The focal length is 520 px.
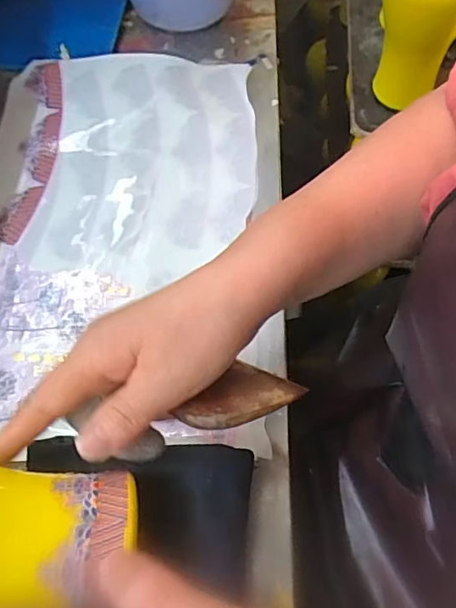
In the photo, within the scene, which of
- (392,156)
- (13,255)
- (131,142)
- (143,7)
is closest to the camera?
(392,156)

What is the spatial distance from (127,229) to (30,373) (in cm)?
13.9

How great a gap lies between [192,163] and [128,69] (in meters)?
0.127

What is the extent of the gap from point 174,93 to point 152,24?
0.357 ft

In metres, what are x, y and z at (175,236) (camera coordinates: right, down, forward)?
(-0.040, -0.051, 0.439)

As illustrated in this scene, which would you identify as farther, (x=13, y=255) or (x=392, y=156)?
(x=13, y=255)

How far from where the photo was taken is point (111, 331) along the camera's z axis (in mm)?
260

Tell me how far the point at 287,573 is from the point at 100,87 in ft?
1.506

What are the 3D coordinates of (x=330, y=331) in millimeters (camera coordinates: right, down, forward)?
(88, 26, 428)

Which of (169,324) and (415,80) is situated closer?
(169,324)

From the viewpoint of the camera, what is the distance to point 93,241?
0.445 meters

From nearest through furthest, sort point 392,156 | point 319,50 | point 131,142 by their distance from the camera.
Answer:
point 392,156
point 131,142
point 319,50

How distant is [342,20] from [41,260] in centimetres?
91.0

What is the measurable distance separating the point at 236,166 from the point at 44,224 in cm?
17.1

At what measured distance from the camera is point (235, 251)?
28.0 centimetres

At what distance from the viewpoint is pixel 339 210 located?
0.974 ft

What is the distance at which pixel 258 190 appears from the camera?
1.532ft

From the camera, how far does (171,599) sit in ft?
0.669

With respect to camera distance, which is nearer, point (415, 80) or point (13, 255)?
point (13, 255)

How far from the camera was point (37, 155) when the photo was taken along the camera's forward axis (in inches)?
19.62

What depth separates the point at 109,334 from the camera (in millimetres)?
259

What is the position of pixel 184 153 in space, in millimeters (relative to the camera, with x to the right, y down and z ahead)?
(-35, -129, 486)

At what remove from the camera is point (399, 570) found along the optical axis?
0.298 metres
